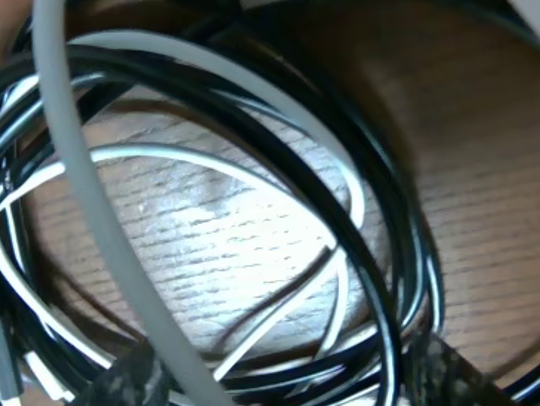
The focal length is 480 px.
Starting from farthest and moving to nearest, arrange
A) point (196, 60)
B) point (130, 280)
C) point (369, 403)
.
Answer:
point (369, 403)
point (196, 60)
point (130, 280)

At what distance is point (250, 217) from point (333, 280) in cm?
2.9

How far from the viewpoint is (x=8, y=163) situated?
10.4 cm

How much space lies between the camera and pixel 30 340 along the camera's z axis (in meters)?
0.128

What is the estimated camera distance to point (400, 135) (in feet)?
0.353

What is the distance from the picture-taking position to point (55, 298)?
0.137 m

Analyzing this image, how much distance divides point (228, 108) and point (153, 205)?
3.9 cm

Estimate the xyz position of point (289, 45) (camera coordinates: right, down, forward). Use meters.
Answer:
(0.004, -0.032, 0.097)

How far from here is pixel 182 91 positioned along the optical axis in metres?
0.091

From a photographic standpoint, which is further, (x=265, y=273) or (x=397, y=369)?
(x=265, y=273)

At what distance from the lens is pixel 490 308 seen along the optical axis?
12.9cm

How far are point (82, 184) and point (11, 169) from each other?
50 millimetres

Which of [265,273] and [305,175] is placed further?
[265,273]

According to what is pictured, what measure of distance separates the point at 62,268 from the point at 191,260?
0.119 feet

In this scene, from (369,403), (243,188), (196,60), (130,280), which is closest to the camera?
(130,280)

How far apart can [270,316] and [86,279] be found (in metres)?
0.052

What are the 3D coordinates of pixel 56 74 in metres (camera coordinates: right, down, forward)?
(-0.030, -0.018, 0.069)

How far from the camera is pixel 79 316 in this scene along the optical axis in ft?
0.456

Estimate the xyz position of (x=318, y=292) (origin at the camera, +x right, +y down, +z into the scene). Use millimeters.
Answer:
(13, 24, 130)

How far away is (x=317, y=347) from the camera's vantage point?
139mm

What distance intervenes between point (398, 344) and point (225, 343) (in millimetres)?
59

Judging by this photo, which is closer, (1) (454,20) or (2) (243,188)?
(1) (454,20)

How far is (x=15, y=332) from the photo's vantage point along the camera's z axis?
0.419 feet
